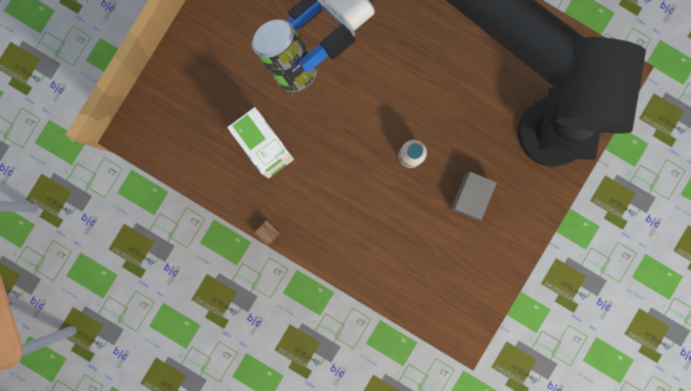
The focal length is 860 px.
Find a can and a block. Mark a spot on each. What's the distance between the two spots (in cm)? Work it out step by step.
Can: at (283, 54), depth ≈ 137.5 cm
Block: at (473, 195), depth ≈ 170.8 cm
Offset across the image ≈ 41.9 cm
Depth offset = 170.8 - 137.5 = 33.3 cm
Distance = sqrt(offset across the image^2 + depth offset^2) = sqrt(41.9^2 + 33.3^2) = 53.5 cm
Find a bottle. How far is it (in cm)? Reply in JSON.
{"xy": [412, 153], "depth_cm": 166.3}
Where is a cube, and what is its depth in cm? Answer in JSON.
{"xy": [266, 232], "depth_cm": 173.6}
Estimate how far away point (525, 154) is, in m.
1.775
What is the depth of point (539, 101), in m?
1.751
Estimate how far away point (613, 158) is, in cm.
256.5
